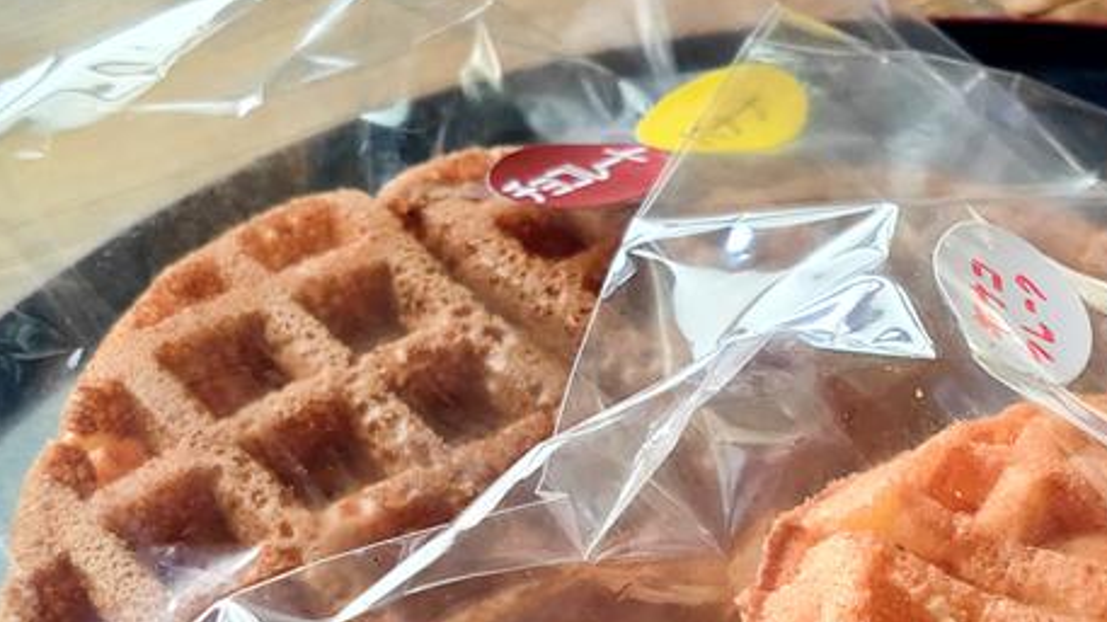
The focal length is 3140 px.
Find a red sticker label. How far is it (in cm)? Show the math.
Pixel: (577, 175)
Endpoints: (490, 177), (664, 168)
Span in pixels = √((664 − 490)² + (177 − 168)²) = 174 px
Physical span ≈ 2.2 cm
Distance = focal length × physical span / span in pixels = 3140 × 2.2 / 174 = 39.7 cm
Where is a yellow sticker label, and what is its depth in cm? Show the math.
Pixel: (727, 112)
Endpoints: (638, 127), (805, 100)
Span in pixels = √((805 − 638)² + (127 − 100)²) = 169 px
Physical span ≈ 2.1 cm
Distance = focal length × physical span / span in pixels = 3140 × 2.1 / 169 = 39.0 cm
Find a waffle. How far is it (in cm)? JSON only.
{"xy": [236, 499], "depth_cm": 35.6}
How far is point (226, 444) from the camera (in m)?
0.360
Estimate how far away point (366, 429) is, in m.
0.365
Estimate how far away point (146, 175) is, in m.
0.413
